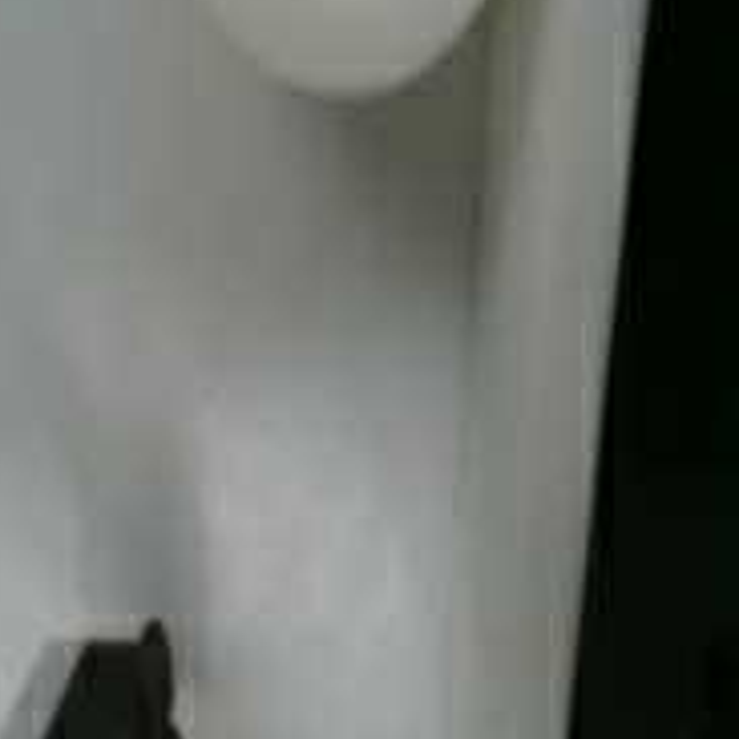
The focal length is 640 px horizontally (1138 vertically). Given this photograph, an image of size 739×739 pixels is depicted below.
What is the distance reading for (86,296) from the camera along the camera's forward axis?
0.277ft

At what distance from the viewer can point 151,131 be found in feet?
0.26

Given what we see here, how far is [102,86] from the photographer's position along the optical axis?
0.08 m

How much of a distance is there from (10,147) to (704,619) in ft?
0.35

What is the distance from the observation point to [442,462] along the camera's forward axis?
92 mm

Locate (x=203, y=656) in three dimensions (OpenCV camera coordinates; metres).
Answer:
(-0.024, 0.024, 0.096)

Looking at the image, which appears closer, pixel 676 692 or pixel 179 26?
pixel 179 26

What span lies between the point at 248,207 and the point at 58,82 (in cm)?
2.4

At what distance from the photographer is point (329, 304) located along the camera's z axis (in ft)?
0.28

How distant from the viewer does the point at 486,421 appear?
0.09 meters

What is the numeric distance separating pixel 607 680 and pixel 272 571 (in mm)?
55

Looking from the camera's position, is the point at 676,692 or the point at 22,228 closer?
the point at 22,228

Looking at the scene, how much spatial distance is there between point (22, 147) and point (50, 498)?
0.03m

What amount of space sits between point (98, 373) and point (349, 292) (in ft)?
0.11

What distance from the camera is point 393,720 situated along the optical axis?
0.10 metres

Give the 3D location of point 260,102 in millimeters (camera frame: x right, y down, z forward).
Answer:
(-14, -19, 80)

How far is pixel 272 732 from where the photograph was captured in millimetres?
100

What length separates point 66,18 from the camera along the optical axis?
7.7cm

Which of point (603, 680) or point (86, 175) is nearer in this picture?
point (86, 175)

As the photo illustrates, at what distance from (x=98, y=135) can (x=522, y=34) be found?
0.05 m

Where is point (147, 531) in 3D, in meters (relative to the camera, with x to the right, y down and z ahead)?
(-0.031, 0.013, 0.092)
